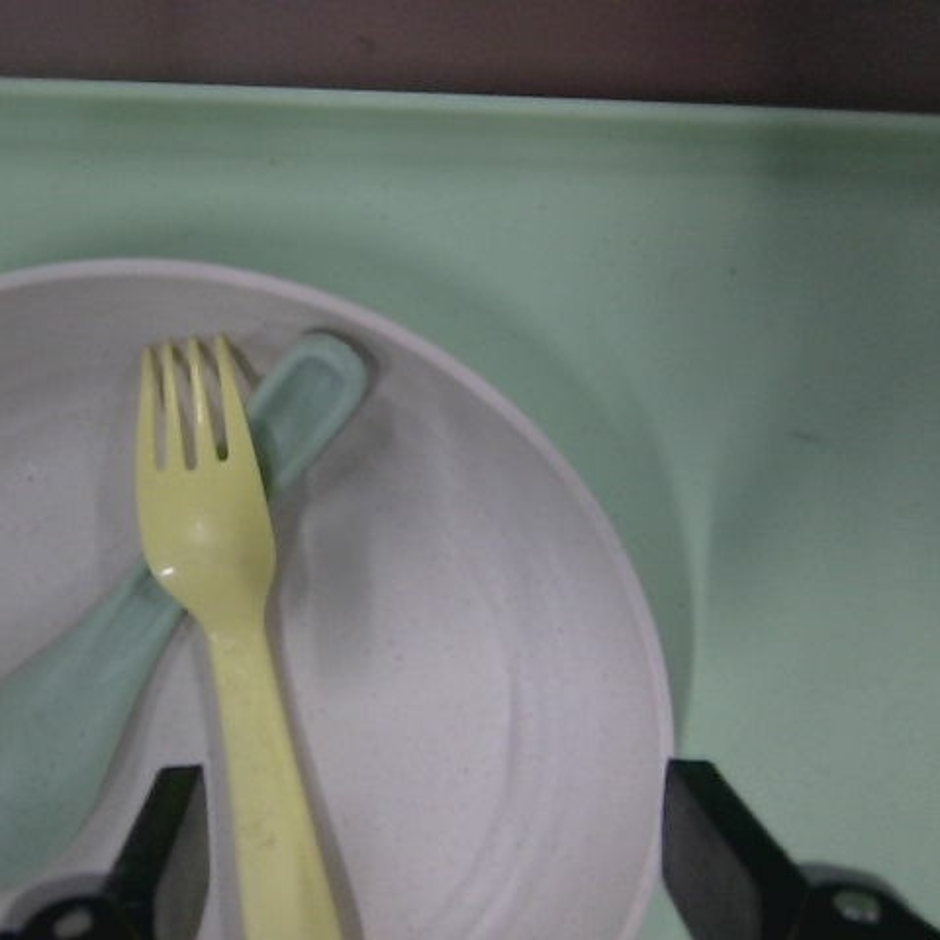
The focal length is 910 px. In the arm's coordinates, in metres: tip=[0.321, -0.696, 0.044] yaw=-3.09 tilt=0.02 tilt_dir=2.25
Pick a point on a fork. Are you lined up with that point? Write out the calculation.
Fork: at (210, 561)
Where the gripper would land: (419, 720)
Gap right in the picture ≈ -0.041 m
Gap up in the picture ≈ 0.040 m
Picture right, in the arm's axes = (cos(yaw), sin(yaw)) = (cos(-3.09), sin(-3.09)) = (-0.999, -0.052)
Picture up, in the arm's axes = (-sin(yaw), cos(yaw)) = (0.052, -0.999)
Move = gap right · picture right + gap up · picture up = -0.041 · (-0.999, -0.052) + 0.040 · (0.052, -0.999) = (0.043, -0.038) m
New position = tip + move = (0.321, -0.696) + (0.043, -0.038) = (0.364, -0.734) m
Distance to move = √(0.043² + (-0.038)²) = 0.057 m
Lined up (within 0.02 m)? 0.057 ≥ 0.02, so no
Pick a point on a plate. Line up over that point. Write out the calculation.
Plate: at (478, 666)
Where the gripper would land: (419, 720)
Gap right in the picture ≈ 0.013 m
Gap up in the picture ≈ 0.011 m
Picture right, in the arm's axes = (cos(yaw), sin(yaw)) = (cos(-3.09), sin(-3.09)) = (-0.999, -0.052)
Picture up, in the arm's axes = (-sin(yaw), cos(yaw)) = (0.052, -0.999)
Move = gap right · picture right + gap up · picture up = 0.013 · (-0.999, -0.052) + 0.011 · (0.052, -0.999) = (-0.012, -0.012) m
New position = tip + move = (0.321, -0.696) + (-0.012, -0.012) = (0.309, -0.708) m
Distance to move = √((-0.012)² + (-0.012)²) = 0.017 m
Lined up before moving (within 0.02 m)? 0.017 < 0.02, so yes
